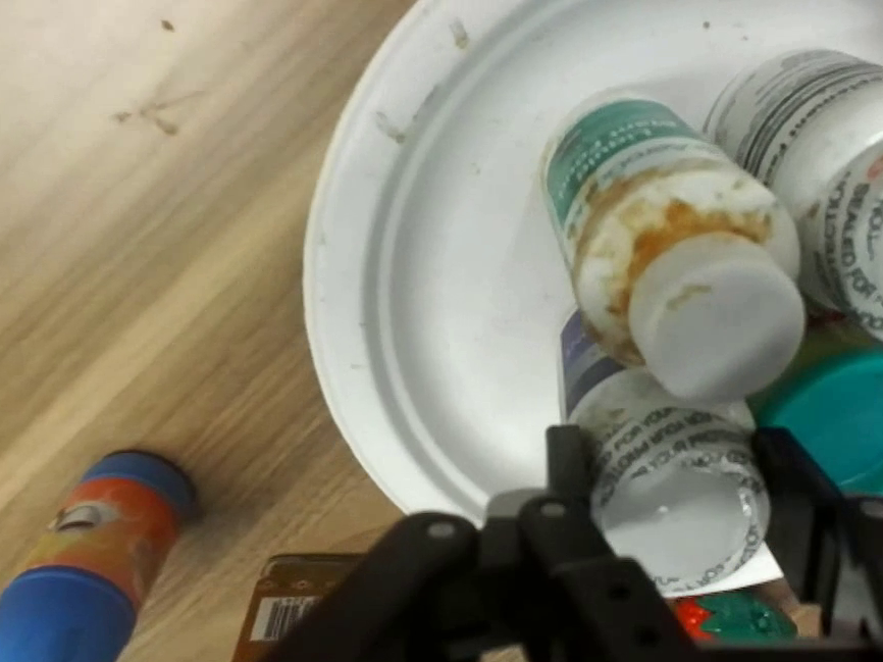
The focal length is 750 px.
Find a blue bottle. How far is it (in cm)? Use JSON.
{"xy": [62, 620], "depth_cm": 18.3}
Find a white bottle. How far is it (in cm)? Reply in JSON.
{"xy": [678, 238], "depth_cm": 13.5}
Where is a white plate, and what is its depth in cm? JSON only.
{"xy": [437, 297], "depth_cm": 21.2}
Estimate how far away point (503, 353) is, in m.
0.22
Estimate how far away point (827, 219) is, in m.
0.14
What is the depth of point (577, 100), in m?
0.19
